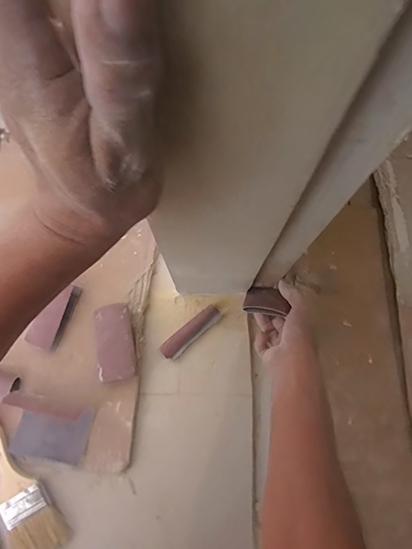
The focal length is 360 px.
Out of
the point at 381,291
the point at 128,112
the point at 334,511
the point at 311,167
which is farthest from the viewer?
the point at 381,291

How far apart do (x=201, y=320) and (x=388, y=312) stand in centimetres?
27.2

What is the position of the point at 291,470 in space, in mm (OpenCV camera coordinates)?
(77, 176, 322)

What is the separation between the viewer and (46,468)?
1.577 feet

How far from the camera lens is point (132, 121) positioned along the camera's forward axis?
116mm

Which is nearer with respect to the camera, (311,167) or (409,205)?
(311,167)

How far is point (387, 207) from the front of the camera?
1.831 feet

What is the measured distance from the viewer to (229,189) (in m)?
0.198

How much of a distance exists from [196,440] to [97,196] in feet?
1.448

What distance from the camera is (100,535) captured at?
0.467 m

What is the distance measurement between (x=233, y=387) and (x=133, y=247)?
253 mm

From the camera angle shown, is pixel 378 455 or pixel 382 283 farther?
pixel 382 283

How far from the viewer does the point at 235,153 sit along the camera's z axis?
0.529 ft

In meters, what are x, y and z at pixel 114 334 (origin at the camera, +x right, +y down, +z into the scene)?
(-0.126, 0.083, 0.496)

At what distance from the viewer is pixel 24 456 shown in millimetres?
474

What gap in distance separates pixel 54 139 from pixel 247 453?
0.475 metres

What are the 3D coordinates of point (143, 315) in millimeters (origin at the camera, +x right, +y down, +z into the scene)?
(-92, 59, 525)

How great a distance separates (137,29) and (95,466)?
1.696 ft

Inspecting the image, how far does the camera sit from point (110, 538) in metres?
0.466

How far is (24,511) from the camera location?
0.460 m

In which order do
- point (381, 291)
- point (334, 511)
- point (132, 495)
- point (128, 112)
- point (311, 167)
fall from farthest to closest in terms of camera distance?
1. point (381, 291)
2. point (132, 495)
3. point (334, 511)
4. point (311, 167)
5. point (128, 112)

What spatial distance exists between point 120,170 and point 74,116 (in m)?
0.023

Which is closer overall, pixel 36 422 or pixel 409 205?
pixel 36 422
